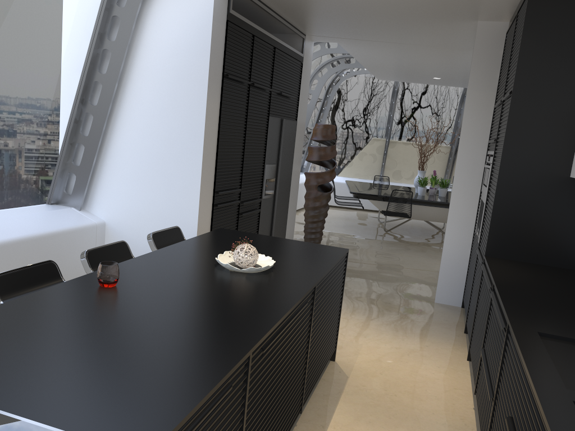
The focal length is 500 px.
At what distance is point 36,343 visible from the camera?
1.64 metres

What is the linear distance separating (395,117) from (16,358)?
10970mm

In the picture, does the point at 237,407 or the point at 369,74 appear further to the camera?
the point at 369,74

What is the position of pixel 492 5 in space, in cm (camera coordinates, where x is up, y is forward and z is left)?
(183, 435, -179)

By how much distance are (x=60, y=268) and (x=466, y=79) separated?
24.7ft

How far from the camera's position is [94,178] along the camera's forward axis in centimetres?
472

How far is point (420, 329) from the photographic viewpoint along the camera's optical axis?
4510 millimetres

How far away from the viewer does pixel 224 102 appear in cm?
454

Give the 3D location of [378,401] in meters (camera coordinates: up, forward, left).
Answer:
(-1.19, 3.18, -0.58)

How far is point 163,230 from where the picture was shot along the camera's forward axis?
3576 mm

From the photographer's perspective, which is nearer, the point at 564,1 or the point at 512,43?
the point at 564,1

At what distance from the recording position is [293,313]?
91.0 inches

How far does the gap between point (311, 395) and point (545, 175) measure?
2281mm

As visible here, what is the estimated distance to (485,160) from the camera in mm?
5014

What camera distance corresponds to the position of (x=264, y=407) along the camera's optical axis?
207 centimetres

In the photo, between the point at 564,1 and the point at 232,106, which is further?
the point at 232,106

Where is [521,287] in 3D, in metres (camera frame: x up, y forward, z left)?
(-0.43, 2.99, -1.41)

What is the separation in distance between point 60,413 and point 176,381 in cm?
33

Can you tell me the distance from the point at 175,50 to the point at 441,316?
139 inches

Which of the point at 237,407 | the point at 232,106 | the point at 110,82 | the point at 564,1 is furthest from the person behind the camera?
the point at 232,106

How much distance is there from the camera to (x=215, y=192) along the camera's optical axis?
15.3 feet

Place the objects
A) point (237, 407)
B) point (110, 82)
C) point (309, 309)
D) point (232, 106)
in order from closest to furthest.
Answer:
point (237, 407), point (309, 309), point (110, 82), point (232, 106)

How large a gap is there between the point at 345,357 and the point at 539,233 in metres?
1.70
